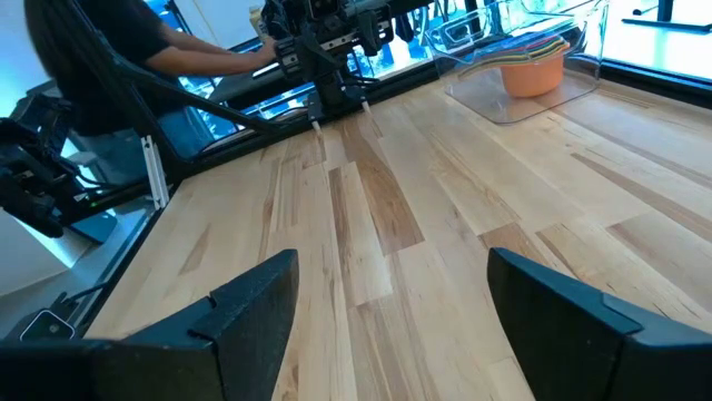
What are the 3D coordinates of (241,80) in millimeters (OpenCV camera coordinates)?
(-378, -379, 1120)

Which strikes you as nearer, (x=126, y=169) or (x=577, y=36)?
(x=577, y=36)

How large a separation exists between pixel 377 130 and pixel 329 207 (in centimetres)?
21.1

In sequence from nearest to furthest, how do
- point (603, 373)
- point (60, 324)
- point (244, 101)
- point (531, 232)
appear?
point (603, 373) → point (531, 232) → point (60, 324) → point (244, 101)

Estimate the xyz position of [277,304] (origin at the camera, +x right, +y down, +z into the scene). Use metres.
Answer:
(-0.020, 0.025, 0.086)

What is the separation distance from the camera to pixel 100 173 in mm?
816

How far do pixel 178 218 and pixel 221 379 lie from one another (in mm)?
609

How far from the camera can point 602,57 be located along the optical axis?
507 millimetres

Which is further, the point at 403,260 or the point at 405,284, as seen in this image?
the point at 403,260

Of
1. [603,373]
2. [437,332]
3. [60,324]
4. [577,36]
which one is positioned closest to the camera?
[603,373]

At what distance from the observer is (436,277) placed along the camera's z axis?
30.9 centimetres

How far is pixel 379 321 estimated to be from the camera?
0.958 ft

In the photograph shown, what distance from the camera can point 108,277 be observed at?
0.500 meters

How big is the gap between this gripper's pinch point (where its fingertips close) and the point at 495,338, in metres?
0.177

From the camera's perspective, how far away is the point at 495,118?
1.670ft

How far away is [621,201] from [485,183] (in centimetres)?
12.5

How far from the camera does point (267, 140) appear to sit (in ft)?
2.462

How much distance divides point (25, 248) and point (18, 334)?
2.943 meters

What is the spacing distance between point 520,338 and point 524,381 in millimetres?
163

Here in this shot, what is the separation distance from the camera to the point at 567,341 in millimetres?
71

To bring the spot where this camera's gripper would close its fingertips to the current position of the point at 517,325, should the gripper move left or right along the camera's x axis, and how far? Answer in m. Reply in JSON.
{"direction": "right", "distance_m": 0.028}

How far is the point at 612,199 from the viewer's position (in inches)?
12.28

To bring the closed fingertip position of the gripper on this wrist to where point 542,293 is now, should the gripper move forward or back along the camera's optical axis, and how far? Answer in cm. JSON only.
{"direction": "back", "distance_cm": 3.1}

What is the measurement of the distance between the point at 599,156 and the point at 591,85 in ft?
0.563

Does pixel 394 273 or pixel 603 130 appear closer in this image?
pixel 394 273

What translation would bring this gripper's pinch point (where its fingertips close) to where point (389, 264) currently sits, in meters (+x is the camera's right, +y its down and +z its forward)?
(0.015, 0.041, 0.233)

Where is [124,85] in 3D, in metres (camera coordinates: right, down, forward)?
(-0.437, -0.213, 0.652)
